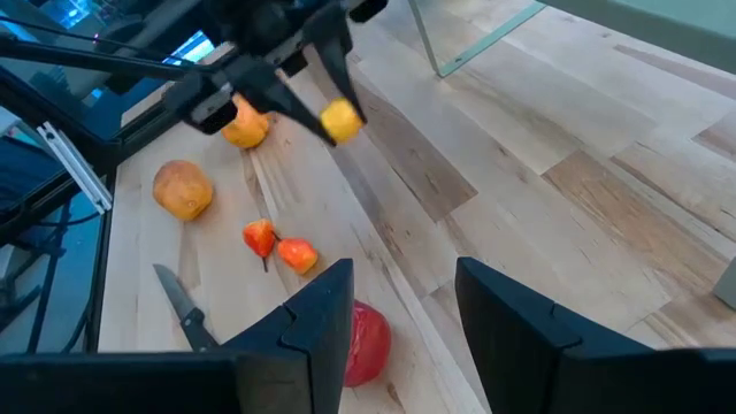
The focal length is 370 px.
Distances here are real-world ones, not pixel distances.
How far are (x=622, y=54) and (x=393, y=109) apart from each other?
216 mm

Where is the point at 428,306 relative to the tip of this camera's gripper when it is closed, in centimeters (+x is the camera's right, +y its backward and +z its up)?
(2.8, -16.1, -5.3)

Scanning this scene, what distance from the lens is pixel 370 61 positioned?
0.479 m

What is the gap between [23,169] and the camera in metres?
2.291

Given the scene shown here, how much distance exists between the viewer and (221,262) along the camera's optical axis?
384 mm

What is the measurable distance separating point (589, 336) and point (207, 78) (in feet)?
0.874

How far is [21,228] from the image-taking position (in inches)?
24.37

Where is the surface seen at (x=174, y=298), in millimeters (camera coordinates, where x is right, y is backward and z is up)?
(-206, -377, -93)

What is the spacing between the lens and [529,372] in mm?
66

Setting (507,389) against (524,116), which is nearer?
(507,389)

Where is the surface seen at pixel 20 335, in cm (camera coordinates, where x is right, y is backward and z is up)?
(-187.4, -193.8, -67.1)

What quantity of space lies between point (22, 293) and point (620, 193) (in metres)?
3.004

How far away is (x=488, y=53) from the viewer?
39.6cm

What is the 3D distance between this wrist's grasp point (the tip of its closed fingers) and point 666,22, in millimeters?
128

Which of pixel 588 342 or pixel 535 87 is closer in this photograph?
pixel 588 342

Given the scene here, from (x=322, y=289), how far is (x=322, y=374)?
0.76 inches

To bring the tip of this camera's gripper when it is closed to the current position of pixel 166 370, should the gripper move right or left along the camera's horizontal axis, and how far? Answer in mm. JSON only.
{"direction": "left", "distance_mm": 30}

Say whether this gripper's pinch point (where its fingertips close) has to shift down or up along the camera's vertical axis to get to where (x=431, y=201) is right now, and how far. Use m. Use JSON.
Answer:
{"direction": "up", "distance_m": 0.024}

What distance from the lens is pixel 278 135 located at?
0.472m

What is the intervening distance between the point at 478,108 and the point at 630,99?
0.122 meters

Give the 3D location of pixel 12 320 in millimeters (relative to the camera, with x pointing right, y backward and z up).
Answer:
(-2030, -2054, -628)

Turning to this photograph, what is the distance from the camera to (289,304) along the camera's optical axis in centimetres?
7.4

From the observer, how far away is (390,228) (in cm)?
32.1

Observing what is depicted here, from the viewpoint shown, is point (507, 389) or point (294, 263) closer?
point (507, 389)

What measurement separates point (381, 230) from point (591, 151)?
0.178m

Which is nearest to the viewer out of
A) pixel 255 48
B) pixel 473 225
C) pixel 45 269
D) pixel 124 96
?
pixel 255 48

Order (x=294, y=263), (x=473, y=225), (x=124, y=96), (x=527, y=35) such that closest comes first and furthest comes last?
1. (x=473, y=225)
2. (x=294, y=263)
3. (x=527, y=35)
4. (x=124, y=96)
